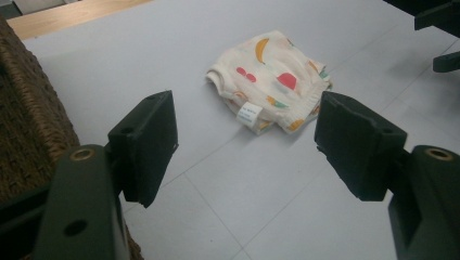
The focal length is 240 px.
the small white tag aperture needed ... 2.0 cm
